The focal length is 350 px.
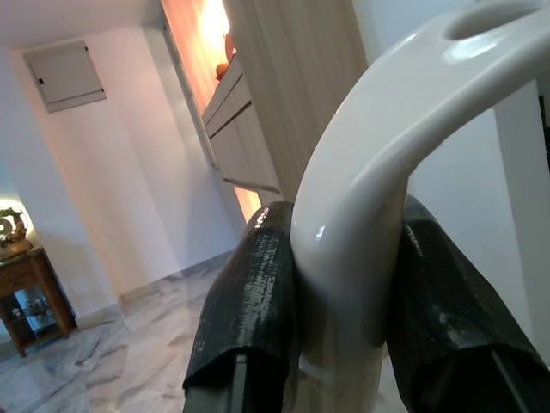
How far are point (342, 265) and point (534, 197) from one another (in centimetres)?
108.5

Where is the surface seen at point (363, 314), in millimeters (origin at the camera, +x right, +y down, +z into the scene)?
(17, 22, 68)

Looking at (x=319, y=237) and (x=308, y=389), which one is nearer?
(x=319, y=237)

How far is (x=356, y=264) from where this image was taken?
0.202 feet

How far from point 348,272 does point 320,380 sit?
0.109 ft

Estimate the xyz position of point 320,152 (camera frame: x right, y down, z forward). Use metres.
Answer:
(0.008, -0.009, 0.065)

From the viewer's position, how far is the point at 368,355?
7.5cm

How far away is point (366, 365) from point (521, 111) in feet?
3.358

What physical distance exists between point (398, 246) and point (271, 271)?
24 mm

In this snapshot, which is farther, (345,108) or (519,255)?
(519,255)

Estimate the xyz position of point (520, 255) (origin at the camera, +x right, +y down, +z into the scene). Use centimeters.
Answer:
(64.7, 14.9, 93.8)

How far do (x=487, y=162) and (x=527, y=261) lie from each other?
0.289m

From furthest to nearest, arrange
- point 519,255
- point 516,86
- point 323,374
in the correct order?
point 519,255 > point 323,374 > point 516,86

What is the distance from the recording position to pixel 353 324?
0.069 metres

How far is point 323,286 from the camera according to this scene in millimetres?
65

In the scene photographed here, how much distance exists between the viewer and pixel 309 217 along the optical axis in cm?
6.2

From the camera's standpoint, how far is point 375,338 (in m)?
0.073

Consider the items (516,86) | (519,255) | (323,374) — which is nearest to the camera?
(516,86)

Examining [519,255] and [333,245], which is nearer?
[333,245]

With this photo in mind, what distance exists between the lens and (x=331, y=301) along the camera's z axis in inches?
2.60

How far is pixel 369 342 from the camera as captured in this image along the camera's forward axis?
0.239ft

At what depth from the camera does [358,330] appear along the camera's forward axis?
0.070 m
